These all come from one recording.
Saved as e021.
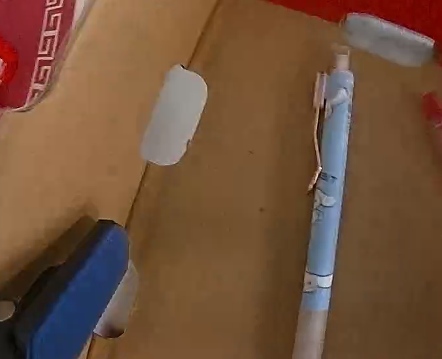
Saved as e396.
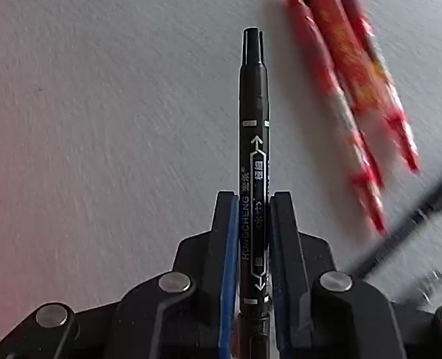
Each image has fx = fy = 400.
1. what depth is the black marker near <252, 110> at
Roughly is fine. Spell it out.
twelve centimetres
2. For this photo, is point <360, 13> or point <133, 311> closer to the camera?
point <133, 311>
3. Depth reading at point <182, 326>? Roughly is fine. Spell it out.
seven centimetres
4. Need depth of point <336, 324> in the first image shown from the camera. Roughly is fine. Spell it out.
fourteen centimetres
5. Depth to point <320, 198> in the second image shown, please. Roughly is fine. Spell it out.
twenty-five centimetres
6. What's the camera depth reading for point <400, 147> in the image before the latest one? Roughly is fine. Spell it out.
fourteen centimetres
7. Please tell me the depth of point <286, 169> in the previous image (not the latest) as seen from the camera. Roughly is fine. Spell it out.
fifteen centimetres
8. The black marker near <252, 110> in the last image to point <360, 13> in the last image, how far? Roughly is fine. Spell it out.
eighteen centimetres
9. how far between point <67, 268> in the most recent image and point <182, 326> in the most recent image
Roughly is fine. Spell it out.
nineteen centimetres
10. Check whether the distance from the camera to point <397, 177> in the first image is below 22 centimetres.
yes
